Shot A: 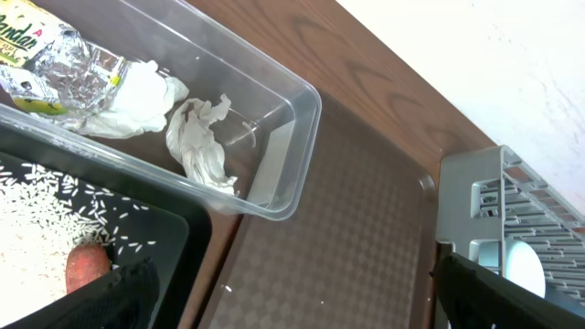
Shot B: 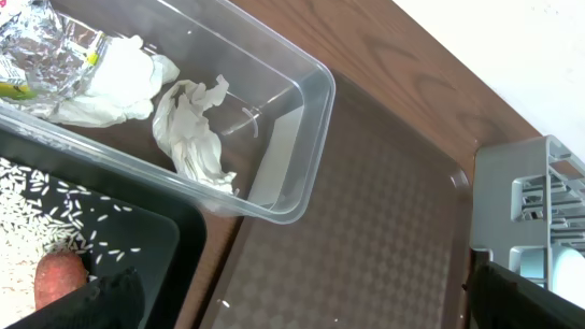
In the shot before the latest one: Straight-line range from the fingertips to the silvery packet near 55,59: 25.9 cm.
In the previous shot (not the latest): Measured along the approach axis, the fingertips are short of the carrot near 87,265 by 8.7 cm.
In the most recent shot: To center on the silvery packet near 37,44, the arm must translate left.
